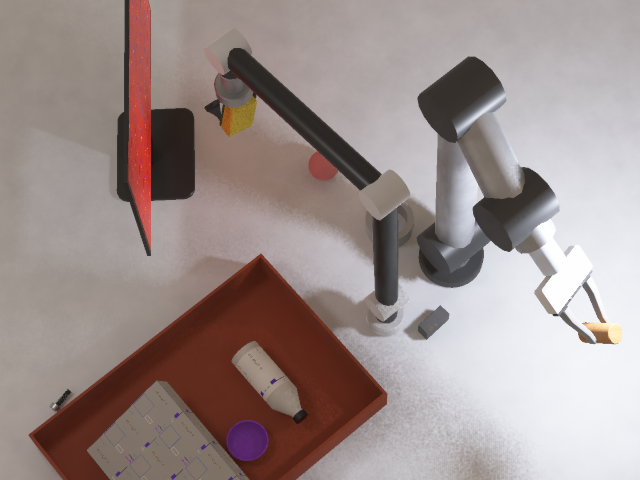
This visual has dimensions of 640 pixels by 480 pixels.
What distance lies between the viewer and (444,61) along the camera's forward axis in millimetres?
3449

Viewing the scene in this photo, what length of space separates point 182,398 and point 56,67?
83.8cm

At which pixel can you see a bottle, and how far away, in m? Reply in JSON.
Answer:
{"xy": [269, 381], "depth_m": 3.097}

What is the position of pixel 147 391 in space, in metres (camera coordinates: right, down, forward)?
(-0.342, 0.300, 3.044)

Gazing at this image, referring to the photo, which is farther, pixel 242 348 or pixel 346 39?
pixel 346 39

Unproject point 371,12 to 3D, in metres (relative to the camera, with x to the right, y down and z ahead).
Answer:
(0.117, -0.519, 3.502)

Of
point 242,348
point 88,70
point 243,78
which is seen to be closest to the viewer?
point 243,78

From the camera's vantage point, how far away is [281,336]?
3202 millimetres

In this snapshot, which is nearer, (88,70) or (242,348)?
(242,348)

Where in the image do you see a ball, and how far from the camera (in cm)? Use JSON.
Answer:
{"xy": [321, 167], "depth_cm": 328.6}

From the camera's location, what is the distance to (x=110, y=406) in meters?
3.151

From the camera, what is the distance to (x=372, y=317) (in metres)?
3.180

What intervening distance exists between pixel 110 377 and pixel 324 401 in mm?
438

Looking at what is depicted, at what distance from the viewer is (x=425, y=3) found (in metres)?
3.508

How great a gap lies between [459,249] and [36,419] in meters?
0.932

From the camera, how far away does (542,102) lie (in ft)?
11.170

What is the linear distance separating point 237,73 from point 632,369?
1031mm

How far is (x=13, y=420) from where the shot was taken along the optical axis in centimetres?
314.6

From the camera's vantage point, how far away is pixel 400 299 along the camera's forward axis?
10.137 feet
